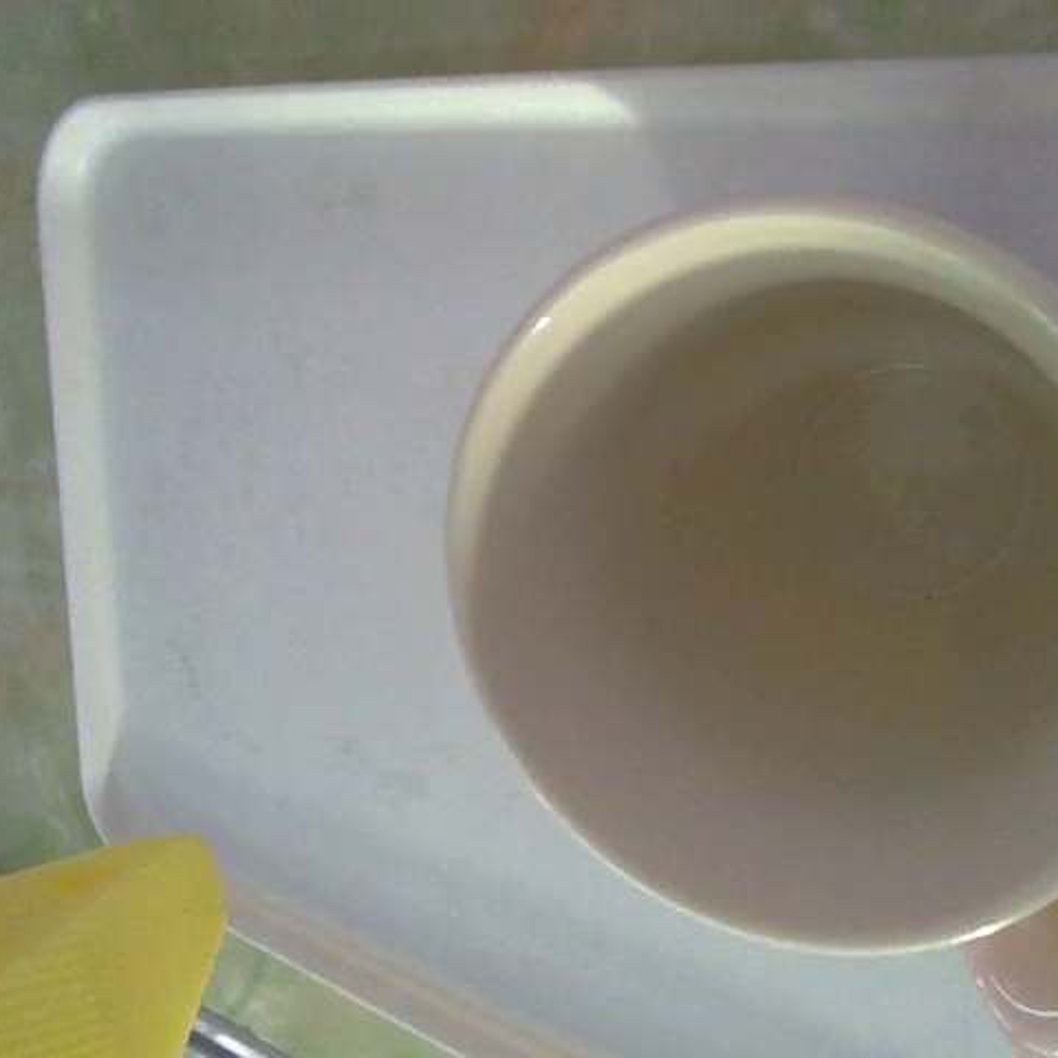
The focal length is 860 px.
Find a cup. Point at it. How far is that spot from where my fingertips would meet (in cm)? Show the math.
Where the fingertips would meet: pixel (646, 866), depth ≈ 9.3 cm
Cup: pixel (827, 567), depth ≈ 18.7 cm
Forward = object depth - fingertip depth = 18.7 - 9.3 = 9.4 cm
Right of the fingertips ≈ 4.1 cm
Down from the fingertips ≈ -2.8 cm
Total distance = √(forward² + right² + down²) = √(9.4² + 4.1² + (-2.8)²) = 10.6 cm
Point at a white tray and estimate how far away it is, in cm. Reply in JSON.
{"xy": [294, 274], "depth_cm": 24.5}
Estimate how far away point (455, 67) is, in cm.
21.3
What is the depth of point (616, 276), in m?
0.093
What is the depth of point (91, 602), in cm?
30.6
